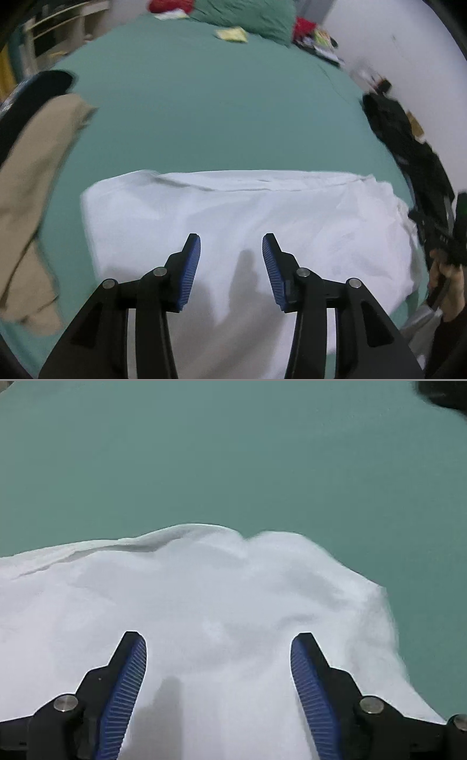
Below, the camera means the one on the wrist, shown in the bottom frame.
Comparing the spot at pixel (270, 564) with the spot at pixel (347, 484), the object at greater depth is the spot at pixel (347, 484).
The spot at pixel (199, 408) sits 33.6 centimetres from the camera.
The spot at pixel (80, 628) lies at a distance from the spot at pixel (181, 399) of about 30.2 centimetres.
The estimated depth of the spot at pixel (181, 399) from the camera is 36.2 centimetres.
The 3D distance between the spot at pixel (359, 735) and the spot at pixel (347, 484) comes to 19.5 centimetres.
